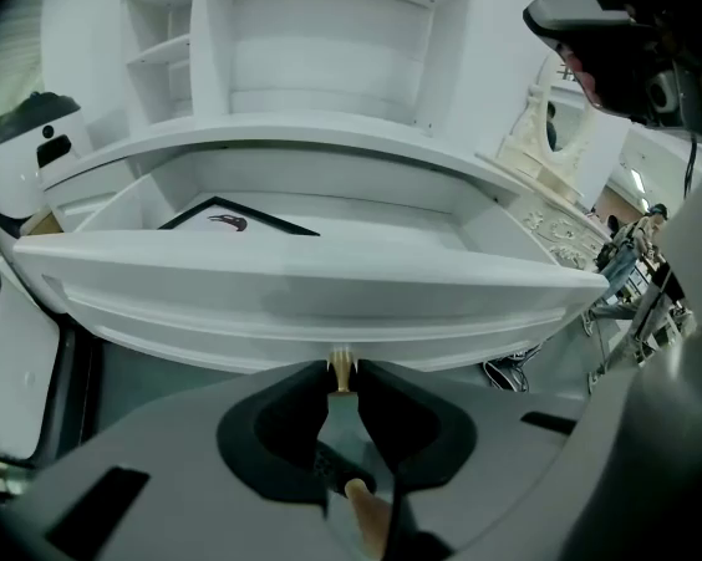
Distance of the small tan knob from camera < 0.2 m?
yes

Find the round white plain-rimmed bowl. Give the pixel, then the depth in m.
not in view

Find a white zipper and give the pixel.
not in the image

